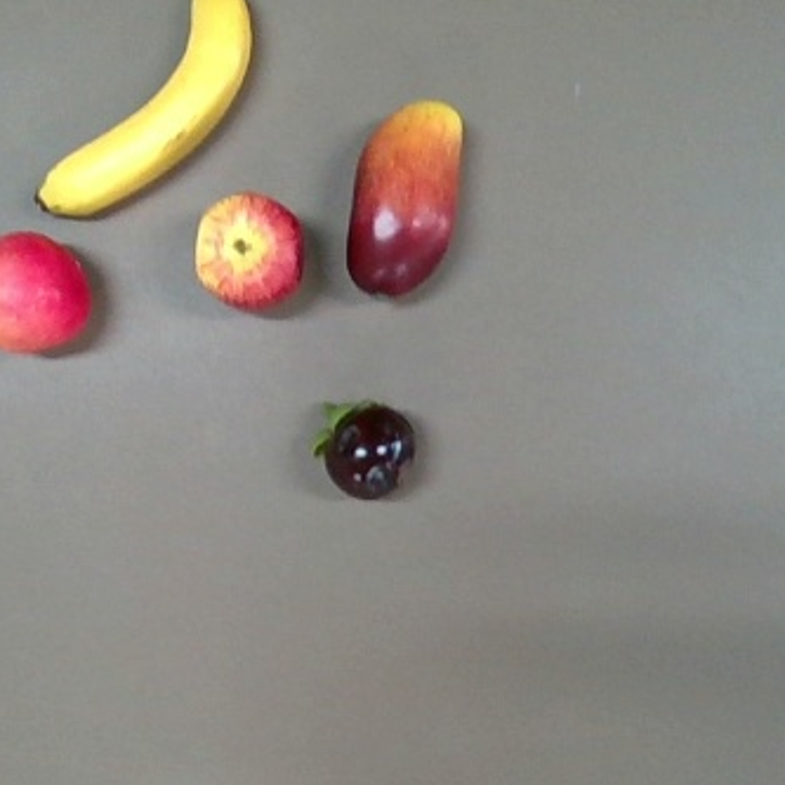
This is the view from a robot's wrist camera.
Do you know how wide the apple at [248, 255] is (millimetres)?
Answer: 63 millimetres wide.
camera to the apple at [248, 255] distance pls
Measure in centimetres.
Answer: Looks like 54.5 centimetres.
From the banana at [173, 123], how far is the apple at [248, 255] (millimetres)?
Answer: About 101 millimetres.
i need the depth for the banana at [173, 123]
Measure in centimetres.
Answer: That's 56.2 centimetres.
